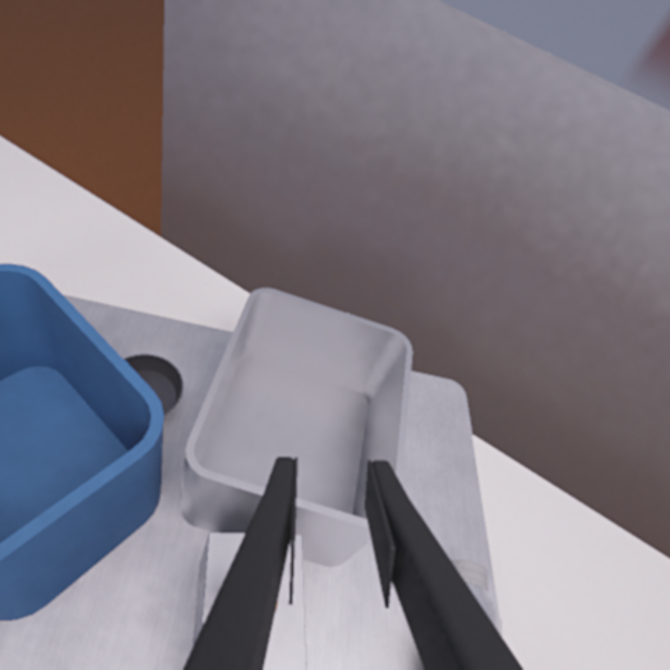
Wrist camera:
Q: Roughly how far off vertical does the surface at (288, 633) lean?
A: 90 degrees.
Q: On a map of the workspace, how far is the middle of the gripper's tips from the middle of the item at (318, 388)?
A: 11.2 cm.
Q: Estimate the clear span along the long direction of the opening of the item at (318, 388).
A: 13.9 cm.
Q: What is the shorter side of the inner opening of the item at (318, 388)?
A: 11.4 cm.
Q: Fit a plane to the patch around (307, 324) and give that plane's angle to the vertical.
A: 0 degrees.
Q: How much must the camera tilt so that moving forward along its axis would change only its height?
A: 42 degrees.
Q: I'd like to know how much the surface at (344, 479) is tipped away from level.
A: 0 degrees.
